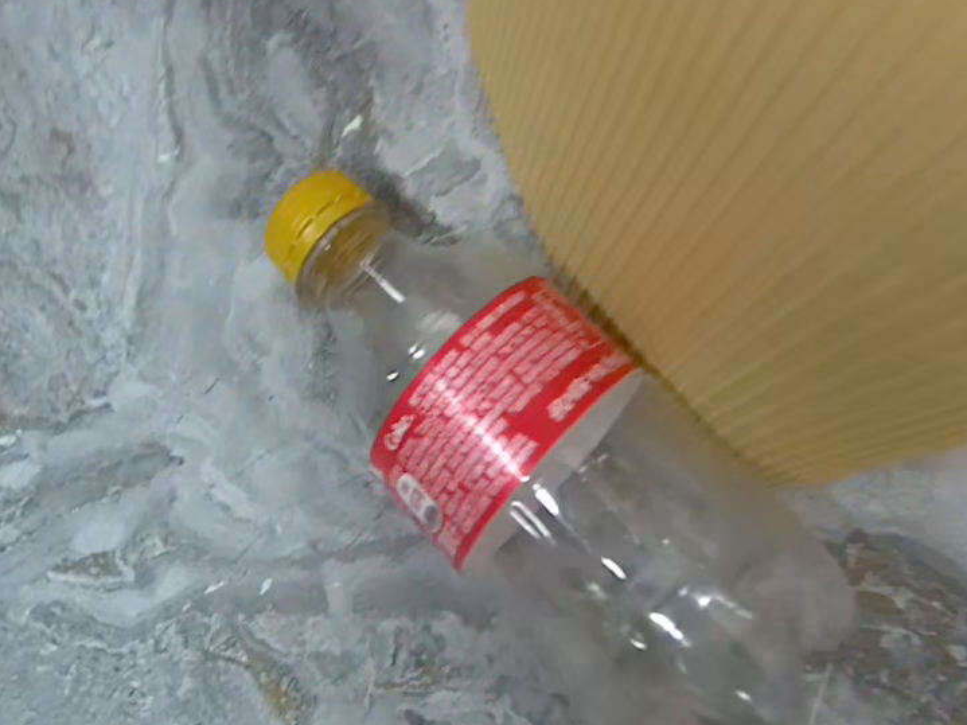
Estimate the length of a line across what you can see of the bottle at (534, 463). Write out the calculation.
True size ≈ 5.6 cm
Endpoints: (439, 548), (641, 369)
Apparent size = √((641 − 439)² + (548 − 369)²) = 270 px
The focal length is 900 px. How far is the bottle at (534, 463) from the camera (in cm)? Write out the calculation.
Distance from the camera = focal length × true size ÷ apparent size = 900 × 5.6 ÷ 270 = 18.7 cm
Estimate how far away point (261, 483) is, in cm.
22.9
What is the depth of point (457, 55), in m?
0.28
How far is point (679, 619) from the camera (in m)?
0.17
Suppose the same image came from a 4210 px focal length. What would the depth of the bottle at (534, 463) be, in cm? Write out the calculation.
Distance from the camera = focal length × true size ÷ apparent size = 4210 × 5.6 ÷ 270 = 87.3 cm
